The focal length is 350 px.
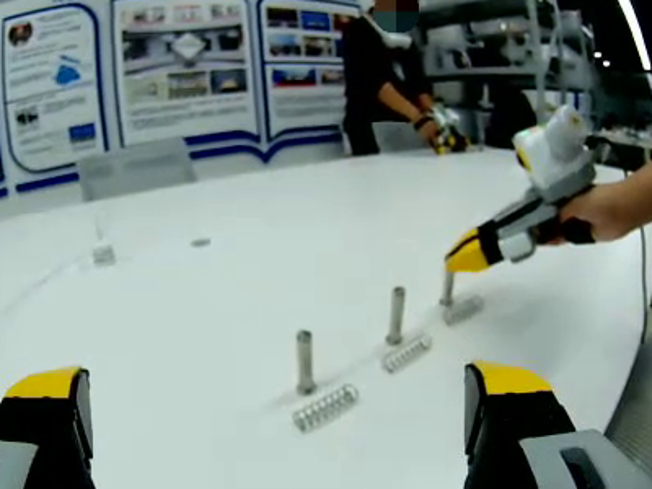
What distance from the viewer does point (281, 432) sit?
8.82 inches

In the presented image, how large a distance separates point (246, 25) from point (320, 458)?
2464 mm

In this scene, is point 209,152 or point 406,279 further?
point 209,152

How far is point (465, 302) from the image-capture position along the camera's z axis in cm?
37.4

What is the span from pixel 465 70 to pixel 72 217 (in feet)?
8.003

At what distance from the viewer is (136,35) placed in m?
1.607

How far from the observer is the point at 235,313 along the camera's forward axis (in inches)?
14.57

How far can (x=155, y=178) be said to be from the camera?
42.23 inches

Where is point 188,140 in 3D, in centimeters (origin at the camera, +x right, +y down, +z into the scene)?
(-88.4, -66.7, 203.9)

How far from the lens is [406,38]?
139.4cm

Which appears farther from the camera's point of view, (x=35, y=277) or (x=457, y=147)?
(x=457, y=147)

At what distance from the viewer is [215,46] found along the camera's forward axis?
1.915 meters

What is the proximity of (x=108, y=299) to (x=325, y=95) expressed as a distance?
7.962 feet

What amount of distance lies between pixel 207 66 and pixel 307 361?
2219 mm

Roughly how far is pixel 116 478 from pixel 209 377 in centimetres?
12.6

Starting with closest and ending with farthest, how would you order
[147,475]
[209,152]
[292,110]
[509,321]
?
[147,475]
[509,321]
[209,152]
[292,110]

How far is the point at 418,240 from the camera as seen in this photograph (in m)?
0.547

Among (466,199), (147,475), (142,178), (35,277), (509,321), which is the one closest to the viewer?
(147,475)

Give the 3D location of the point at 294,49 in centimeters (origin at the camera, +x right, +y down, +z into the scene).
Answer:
(-19.4, -140.4, 221.5)

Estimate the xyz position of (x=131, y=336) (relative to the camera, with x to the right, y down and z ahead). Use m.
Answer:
(-0.203, 0.104, 0.318)

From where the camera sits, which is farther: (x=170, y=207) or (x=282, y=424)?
(x=170, y=207)

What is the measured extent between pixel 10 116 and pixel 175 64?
113.8 centimetres

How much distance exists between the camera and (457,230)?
58.0cm
